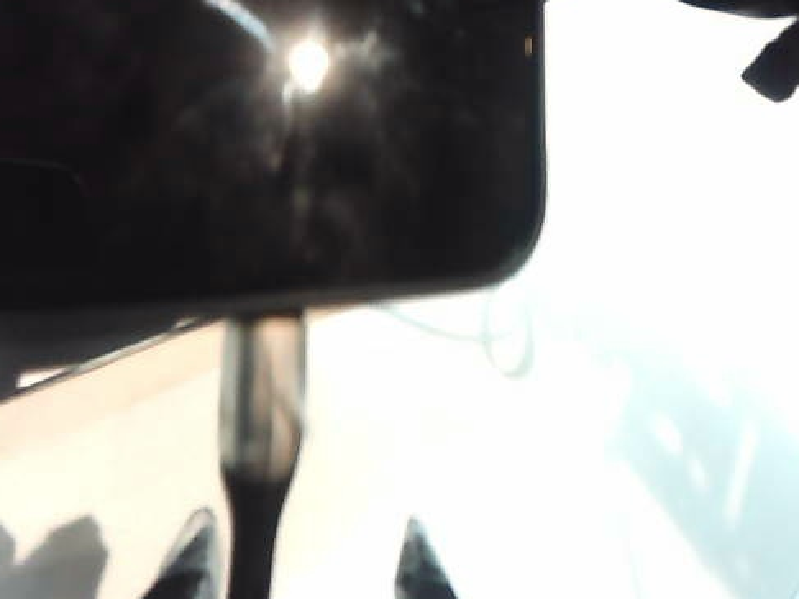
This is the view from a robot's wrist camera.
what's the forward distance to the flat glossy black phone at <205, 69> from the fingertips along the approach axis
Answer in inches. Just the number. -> 0.5
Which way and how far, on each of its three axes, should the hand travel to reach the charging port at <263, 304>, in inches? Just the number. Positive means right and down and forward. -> [-0.2, -1.3, +0.2]
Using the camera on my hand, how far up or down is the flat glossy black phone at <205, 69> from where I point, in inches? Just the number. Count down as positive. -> -2.3
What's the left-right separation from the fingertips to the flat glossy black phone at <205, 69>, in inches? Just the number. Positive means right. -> -0.4
